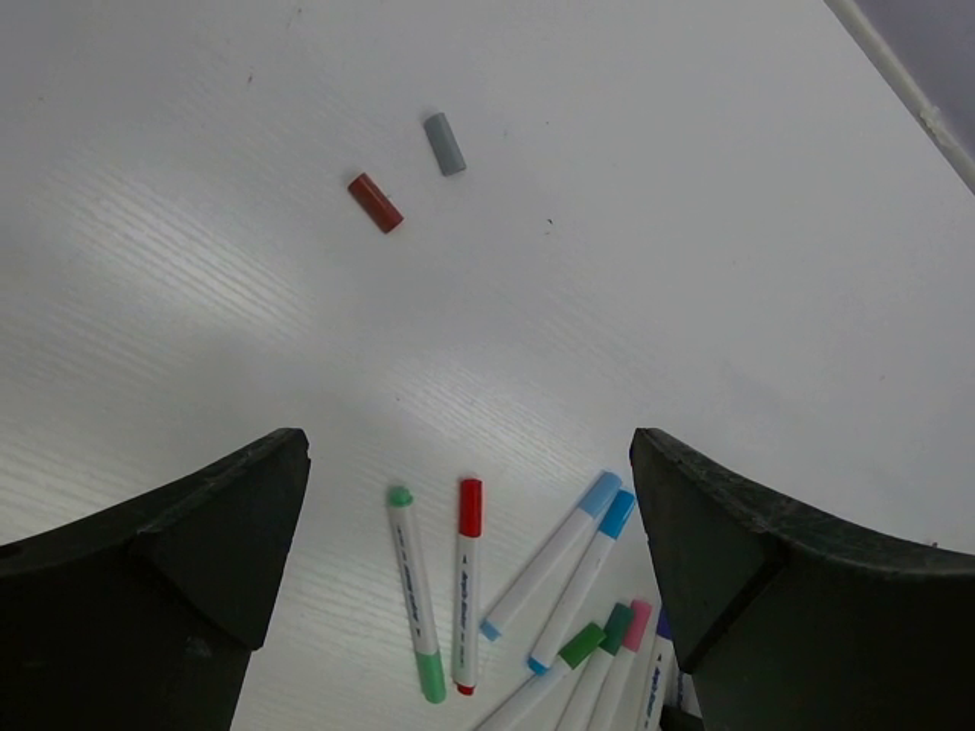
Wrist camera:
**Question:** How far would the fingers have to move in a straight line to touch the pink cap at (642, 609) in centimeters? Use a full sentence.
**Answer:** The pink cap at (642, 609) is located 29 cm from the end effector's fingertips.

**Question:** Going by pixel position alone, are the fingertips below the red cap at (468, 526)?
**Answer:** No.

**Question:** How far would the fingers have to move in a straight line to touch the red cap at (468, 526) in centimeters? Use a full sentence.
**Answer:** The red cap at (468, 526) is located 19 cm from the end effector's fingertips.

